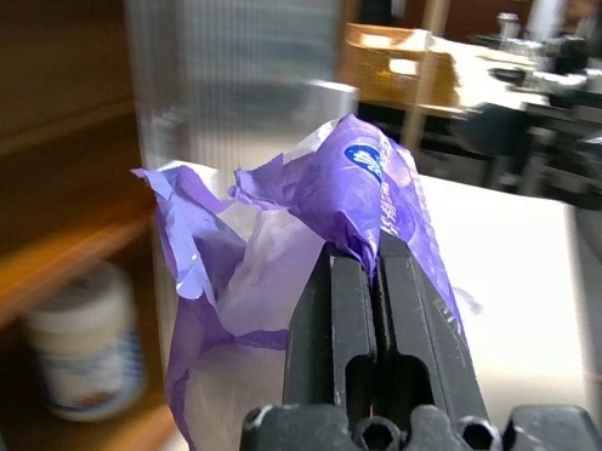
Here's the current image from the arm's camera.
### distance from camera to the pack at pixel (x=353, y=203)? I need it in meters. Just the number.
0.096

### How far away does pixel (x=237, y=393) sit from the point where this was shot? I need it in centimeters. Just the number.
11.6

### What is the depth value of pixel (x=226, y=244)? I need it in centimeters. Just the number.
13.1

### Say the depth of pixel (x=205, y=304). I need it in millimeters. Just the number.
121

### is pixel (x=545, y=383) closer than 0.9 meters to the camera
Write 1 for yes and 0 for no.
1

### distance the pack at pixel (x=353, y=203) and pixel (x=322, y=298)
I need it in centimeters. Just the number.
2.5

